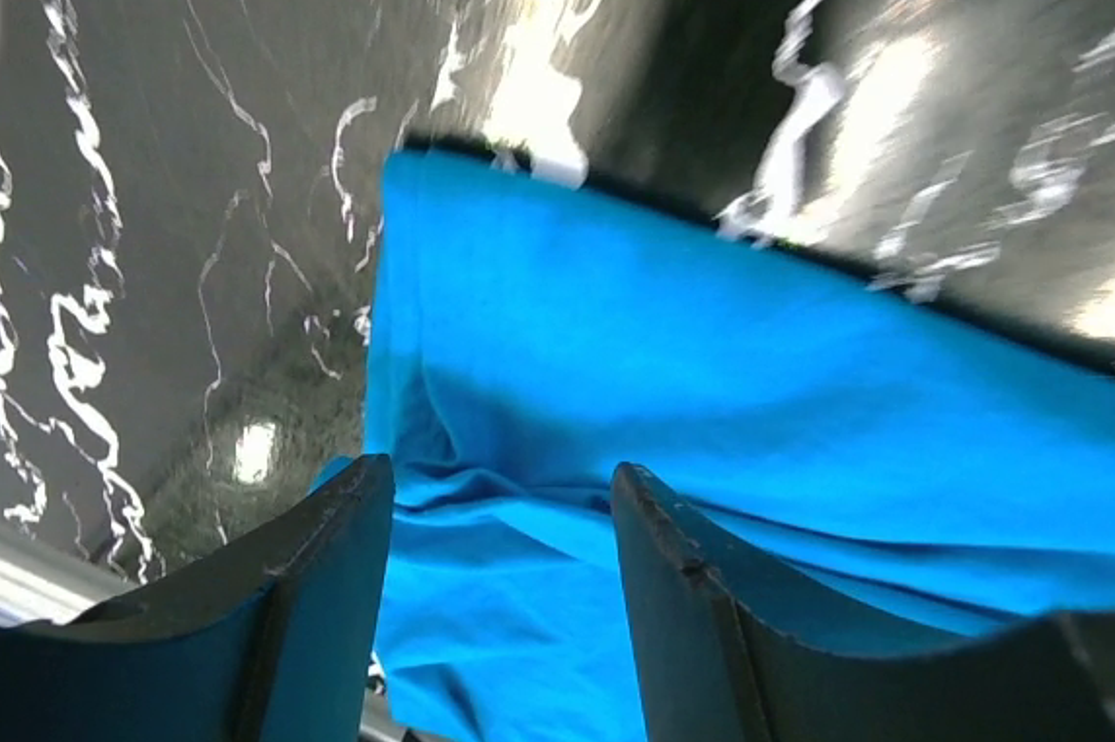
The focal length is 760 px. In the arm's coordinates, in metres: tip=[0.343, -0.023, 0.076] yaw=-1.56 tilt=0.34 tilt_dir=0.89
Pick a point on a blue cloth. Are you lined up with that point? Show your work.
Blue cloth: at (568, 335)
Where the gripper would land: (565, 324)
Offset right in the picture ≈ 0.001 m
Offset up in the picture ≈ -0.004 m
Picture right, in the arm's axes = (cos(yaw), sin(yaw)) = (cos(-1.56), sin(-1.56)) = (0.011, -1.000)
Picture up, in the arm's axes = (-sin(yaw), cos(yaw)) = (1.000, 0.011)
Move = offset right × picture right + offset up × picture up = 0.001 × (0.011, -1.000) + (-0.004) × (1.000, 0.011) = (-0.004, -0.001) m
Goal = tip + move = (0.343, -0.023) + (-0.004, -0.001) = (0.339, -0.024) m
Distance to move = √((-0.004)² + (-0.001)²) = 0.004 m
Lined up (within 0.02 m)? 0.004 < 0.02, so yes
